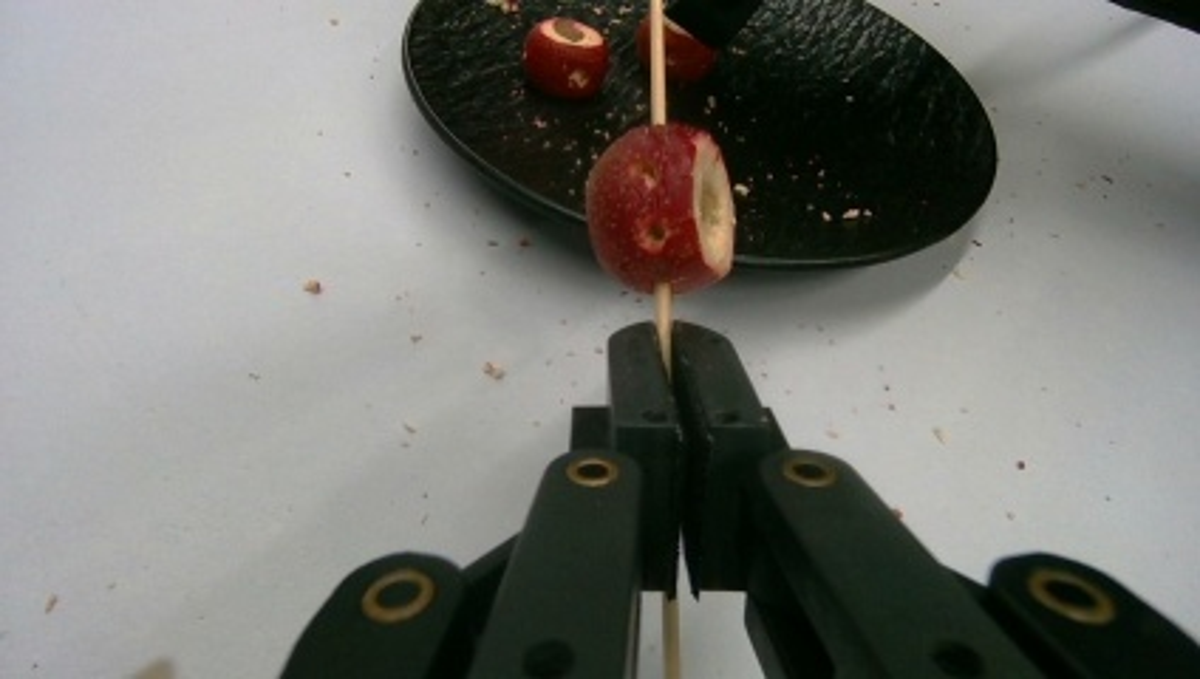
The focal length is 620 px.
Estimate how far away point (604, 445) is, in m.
0.08
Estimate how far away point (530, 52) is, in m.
0.20
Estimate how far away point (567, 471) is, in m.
0.07
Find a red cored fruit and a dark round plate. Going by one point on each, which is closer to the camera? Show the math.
Red cored fruit: at (660, 196), depth ≈ 8.3 cm
Dark round plate: at (844, 117), depth ≈ 22.9 cm
Comparison: 8.3 < 22.9
Closer: red cored fruit
